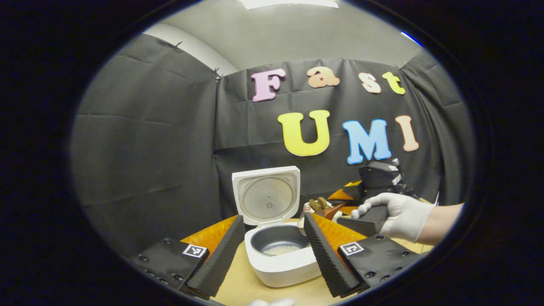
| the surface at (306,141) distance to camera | 0.90 metres |
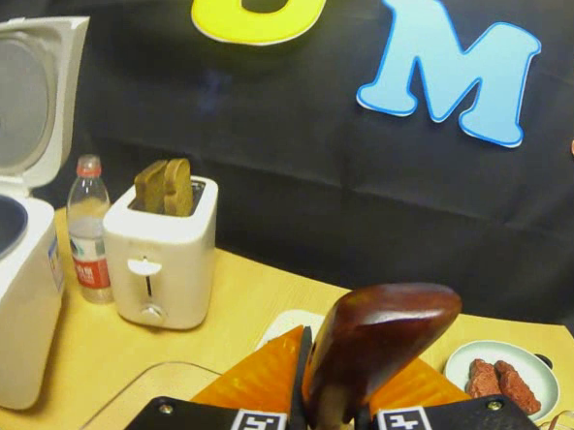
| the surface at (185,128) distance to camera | 0.58 metres |
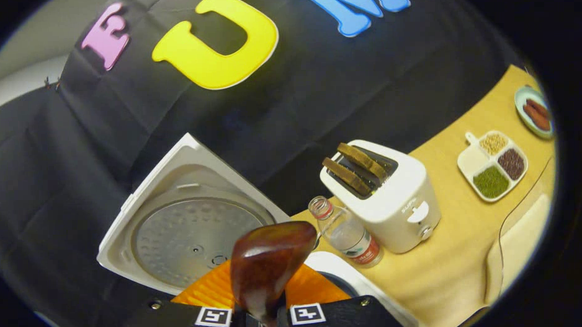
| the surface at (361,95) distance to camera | 0.46 metres |
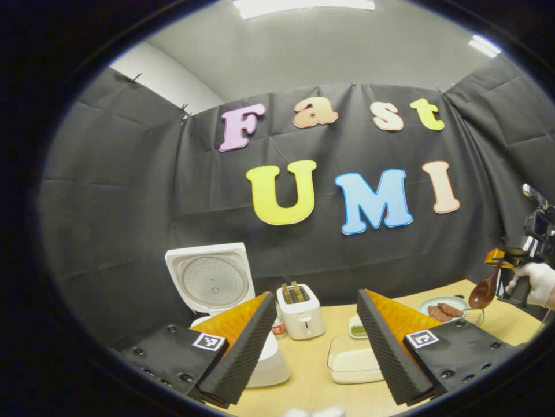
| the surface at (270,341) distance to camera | 0.35 metres |
